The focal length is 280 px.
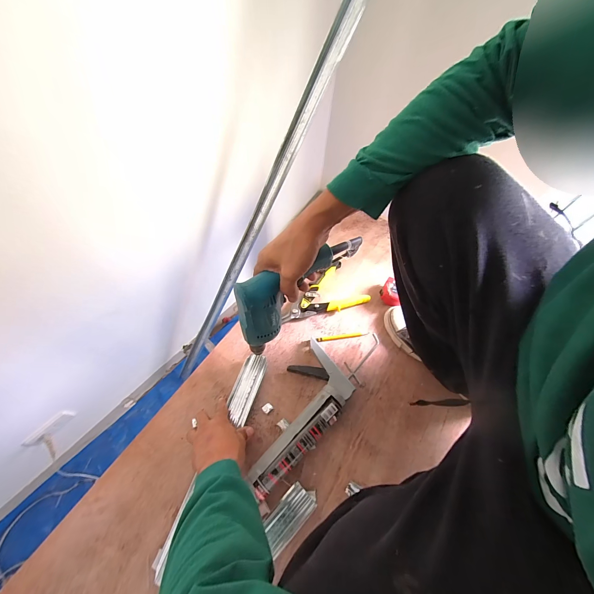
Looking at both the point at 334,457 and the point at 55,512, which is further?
the point at 55,512

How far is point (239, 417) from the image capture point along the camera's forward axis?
56.5 centimetres

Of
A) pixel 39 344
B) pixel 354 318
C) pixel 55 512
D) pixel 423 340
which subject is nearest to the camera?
pixel 423 340

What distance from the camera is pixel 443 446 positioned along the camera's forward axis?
570 mm

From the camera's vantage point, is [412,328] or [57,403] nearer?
[412,328]

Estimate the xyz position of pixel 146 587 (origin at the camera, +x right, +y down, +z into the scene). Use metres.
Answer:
(-0.238, 0.460, 0.441)

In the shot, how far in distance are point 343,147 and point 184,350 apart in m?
1.107

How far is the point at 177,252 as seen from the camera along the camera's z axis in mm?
980

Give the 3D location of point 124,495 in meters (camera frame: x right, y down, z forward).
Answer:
(-0.314, 0.361, 0.507)

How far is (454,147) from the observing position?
304 millimetres

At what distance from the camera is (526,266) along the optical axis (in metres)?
0.308

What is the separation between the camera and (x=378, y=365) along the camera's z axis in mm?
642

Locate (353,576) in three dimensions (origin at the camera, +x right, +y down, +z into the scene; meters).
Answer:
(0.039, 0.192, 0.192)

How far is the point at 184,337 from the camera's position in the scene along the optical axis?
4.121 feet

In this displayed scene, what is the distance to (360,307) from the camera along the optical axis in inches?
27.73

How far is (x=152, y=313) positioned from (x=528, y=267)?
3.540 feet

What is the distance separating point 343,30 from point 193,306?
3.304 ft

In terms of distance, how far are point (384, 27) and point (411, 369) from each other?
0.867 meters

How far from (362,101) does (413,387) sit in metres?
0.906

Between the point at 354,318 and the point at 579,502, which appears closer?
the point at 579,502

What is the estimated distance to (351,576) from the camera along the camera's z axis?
0.192m

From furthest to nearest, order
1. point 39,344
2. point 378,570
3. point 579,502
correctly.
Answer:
1. point 39,344
2. point 378,570
3. point 579,502

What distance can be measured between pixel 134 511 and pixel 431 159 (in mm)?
717
